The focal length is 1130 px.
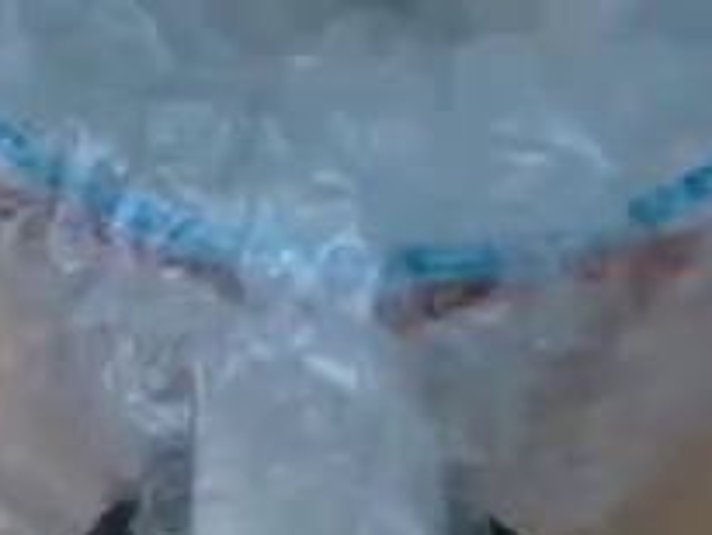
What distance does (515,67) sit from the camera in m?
0.091

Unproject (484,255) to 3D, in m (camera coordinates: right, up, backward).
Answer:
(0.009, 0.001, -0.081)

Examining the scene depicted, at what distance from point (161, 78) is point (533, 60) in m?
0.029

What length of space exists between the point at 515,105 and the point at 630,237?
0.013 metres

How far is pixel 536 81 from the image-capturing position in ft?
0.299

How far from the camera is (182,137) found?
0.083m

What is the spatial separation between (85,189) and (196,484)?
23 millimetres

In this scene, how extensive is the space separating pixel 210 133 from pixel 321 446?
25mm

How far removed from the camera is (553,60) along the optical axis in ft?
0.303

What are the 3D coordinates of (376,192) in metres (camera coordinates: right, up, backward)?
(0.001, 0.005, -0.083)

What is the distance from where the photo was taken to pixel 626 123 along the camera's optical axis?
0.091 meters

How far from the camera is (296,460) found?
7.4 cm

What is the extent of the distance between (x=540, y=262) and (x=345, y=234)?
14 millimetres

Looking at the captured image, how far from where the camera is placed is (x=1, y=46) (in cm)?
8.4

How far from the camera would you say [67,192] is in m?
0.079

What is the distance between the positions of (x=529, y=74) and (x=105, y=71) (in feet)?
0.108

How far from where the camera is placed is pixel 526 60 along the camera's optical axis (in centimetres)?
9.2

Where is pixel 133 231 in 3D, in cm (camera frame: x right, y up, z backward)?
(-1.6, 0.3, -7.8)
